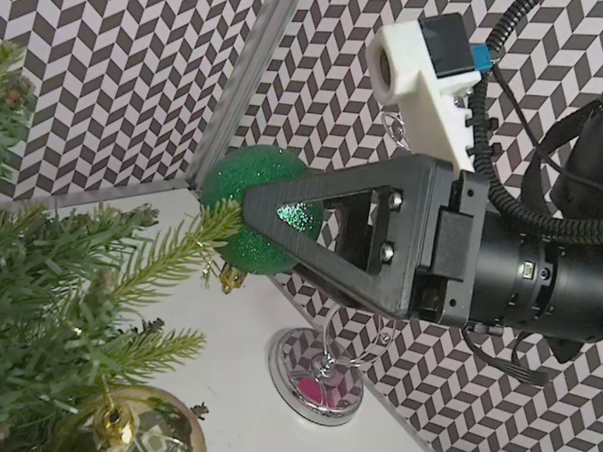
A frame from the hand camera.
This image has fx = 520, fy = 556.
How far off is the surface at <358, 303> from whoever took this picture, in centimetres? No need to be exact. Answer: Around 23 centimetres.
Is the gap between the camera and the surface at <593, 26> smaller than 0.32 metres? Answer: Nope.
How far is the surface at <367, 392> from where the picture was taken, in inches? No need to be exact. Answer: Around 30 inches.
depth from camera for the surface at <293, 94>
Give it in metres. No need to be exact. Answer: Around 0.79 metres.
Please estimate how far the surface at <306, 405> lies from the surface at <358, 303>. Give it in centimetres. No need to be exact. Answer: Around 46 centimetres.
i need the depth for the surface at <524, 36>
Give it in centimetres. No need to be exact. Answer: Around 63 centimetres.
